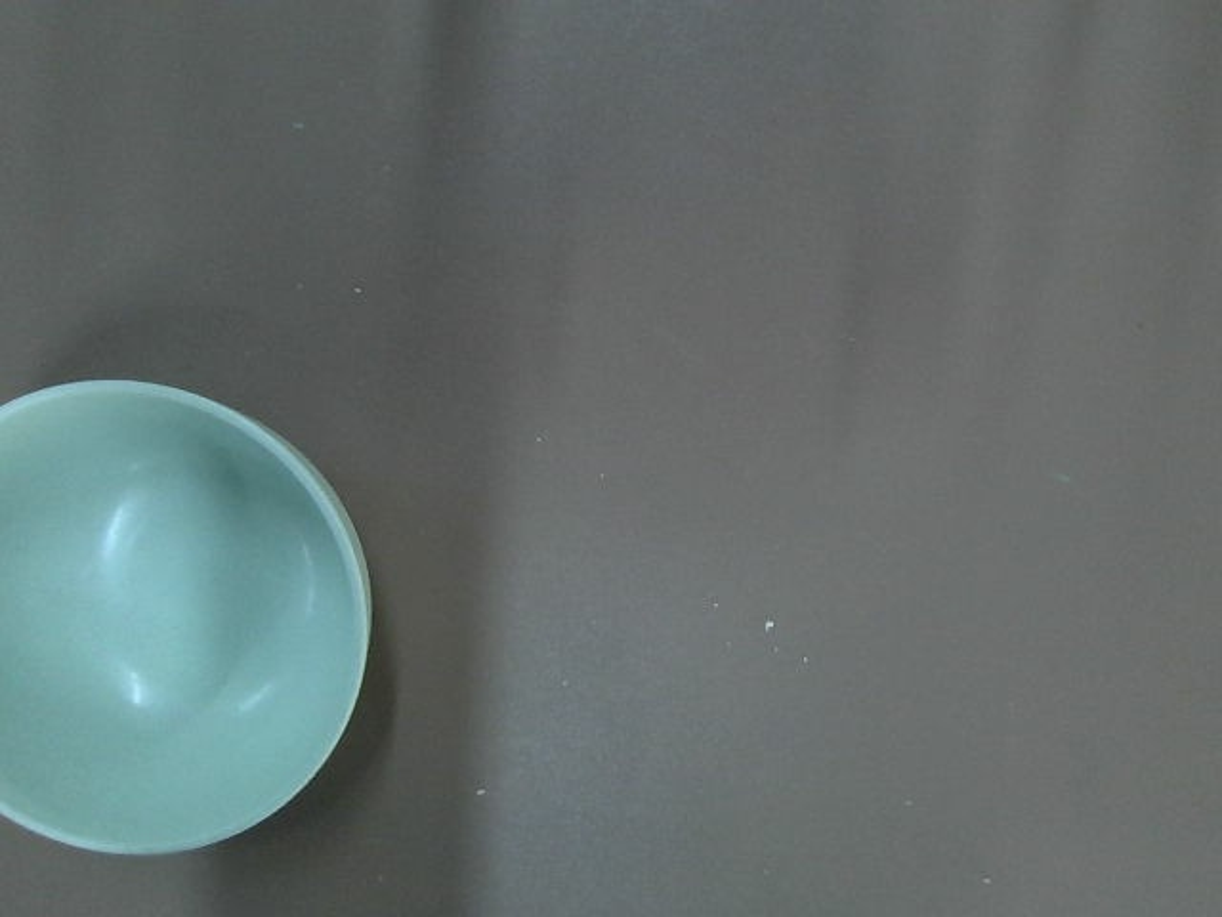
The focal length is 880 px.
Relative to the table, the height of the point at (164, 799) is 3.9 cm.
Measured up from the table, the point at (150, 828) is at 4.8 cm.
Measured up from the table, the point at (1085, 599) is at 0.0 cm.
